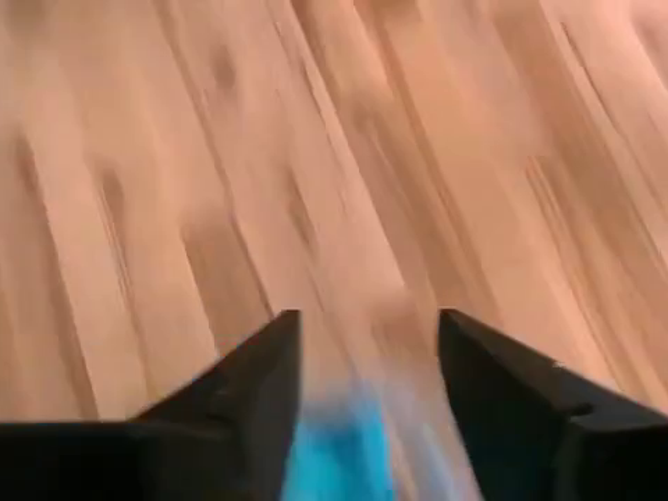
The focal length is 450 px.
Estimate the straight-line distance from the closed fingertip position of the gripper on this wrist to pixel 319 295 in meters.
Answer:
0.19

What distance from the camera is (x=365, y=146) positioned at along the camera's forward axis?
0.32m

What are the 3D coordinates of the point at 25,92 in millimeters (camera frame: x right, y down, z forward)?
(-229, -117, 331)

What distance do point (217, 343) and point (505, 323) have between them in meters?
0.19

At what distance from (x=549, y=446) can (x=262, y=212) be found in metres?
0.27

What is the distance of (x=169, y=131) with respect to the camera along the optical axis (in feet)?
1.06

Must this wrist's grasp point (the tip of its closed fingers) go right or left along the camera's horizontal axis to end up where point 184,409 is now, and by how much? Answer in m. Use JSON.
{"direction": "left", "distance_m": 0.031}

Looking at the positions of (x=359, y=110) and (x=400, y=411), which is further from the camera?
(x=359, y=110)

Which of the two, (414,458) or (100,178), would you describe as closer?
(414,458)

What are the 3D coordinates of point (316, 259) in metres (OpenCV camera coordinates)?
(-0.012, 0.006, 0.306)

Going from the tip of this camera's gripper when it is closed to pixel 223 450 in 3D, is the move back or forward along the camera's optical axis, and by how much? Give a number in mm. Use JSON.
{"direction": "back", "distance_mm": 57}

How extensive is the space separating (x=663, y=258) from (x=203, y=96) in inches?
13.23

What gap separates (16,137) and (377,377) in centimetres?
31.1

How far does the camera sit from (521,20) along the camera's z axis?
326 millimetres

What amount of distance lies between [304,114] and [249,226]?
8.8cm

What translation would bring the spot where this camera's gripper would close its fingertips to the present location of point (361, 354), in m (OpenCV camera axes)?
(0.007, 0.049, 0.187)

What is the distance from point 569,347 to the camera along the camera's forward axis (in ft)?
0.96

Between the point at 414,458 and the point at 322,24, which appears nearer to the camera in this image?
the point at 414,458

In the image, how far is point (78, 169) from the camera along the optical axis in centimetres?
32.1

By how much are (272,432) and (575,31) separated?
1.188ft

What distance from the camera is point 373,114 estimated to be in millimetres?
319

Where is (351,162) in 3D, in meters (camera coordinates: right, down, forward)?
(0.012, -0.062, 0.315)

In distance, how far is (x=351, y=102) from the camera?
32.1 centimetres

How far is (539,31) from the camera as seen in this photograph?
32.4cm

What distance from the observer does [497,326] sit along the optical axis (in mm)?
295
